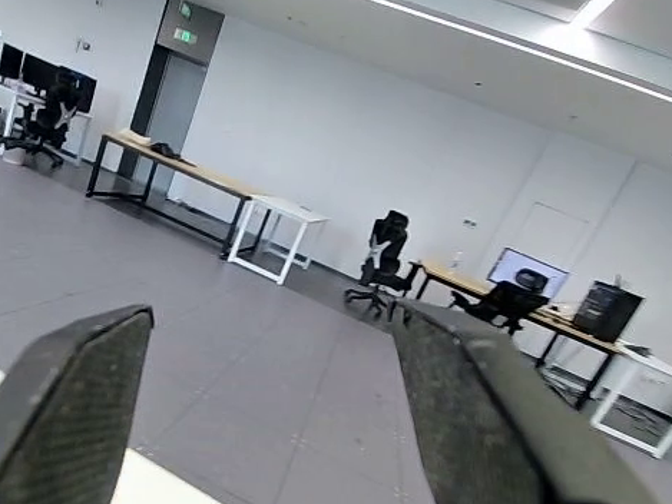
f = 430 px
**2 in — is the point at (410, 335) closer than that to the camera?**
no

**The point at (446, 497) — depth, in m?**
roughly 0.074 m

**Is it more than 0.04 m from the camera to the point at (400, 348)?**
yes

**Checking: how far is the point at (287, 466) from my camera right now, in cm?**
roughly 136.5 cm

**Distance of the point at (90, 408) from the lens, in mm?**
roughly 66 mm

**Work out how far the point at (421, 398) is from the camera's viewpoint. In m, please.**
roughly 0.084 m

